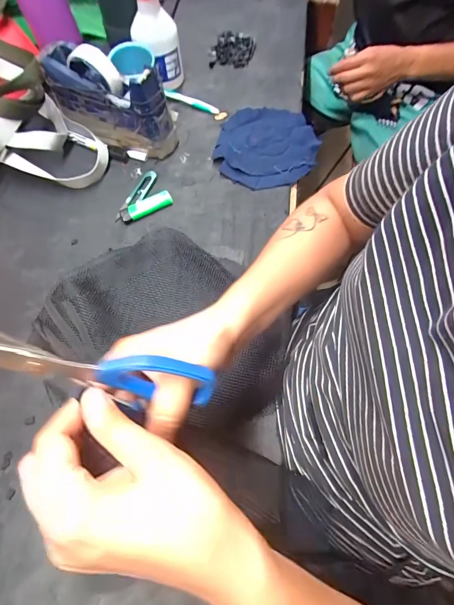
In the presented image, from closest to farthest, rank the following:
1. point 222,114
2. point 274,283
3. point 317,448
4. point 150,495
point 150,495 < point 274,283 < point 317,448 < point 222,114

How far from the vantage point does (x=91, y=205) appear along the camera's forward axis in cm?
52.7

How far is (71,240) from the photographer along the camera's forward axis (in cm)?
49.1

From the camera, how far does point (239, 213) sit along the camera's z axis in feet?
1.654

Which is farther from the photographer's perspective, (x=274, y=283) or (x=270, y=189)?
(x=270, y=189)

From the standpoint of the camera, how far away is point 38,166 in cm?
53.3

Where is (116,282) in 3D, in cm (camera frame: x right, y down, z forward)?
(-14.2, -2.6, 42.6)

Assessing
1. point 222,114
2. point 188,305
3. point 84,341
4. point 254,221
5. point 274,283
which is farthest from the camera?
point 222,114

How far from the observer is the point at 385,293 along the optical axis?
0.790 ft

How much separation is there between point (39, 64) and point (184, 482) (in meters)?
0.625

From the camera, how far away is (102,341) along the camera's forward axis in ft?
1.238

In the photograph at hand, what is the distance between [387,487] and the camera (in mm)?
222

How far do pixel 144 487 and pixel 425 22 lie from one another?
0.909 m

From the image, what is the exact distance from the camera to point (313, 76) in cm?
85.5

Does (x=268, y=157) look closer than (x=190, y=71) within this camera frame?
Yes

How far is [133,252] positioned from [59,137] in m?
0.257

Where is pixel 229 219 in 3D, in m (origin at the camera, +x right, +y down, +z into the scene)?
(0.004, -0.124, 0.500)

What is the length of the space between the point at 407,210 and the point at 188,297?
264 millimetres

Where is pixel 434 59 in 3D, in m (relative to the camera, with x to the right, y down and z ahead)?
(0.415, -0.486, 0.664)

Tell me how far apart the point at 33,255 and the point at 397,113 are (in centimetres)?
82.4

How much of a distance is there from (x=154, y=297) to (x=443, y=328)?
0.314 metres

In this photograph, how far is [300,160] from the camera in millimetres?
537

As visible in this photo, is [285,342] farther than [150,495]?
Yes
